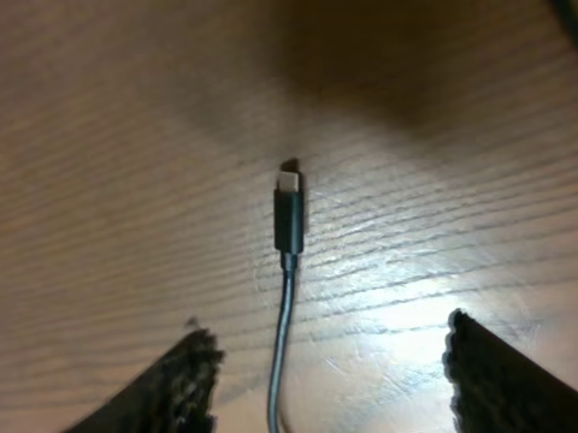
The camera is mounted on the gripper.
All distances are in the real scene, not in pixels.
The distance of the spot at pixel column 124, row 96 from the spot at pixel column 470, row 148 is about twelve centimetres.
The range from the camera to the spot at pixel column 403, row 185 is fourteen centimetres.
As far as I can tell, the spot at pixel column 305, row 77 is thirteen centimetres from the camera.
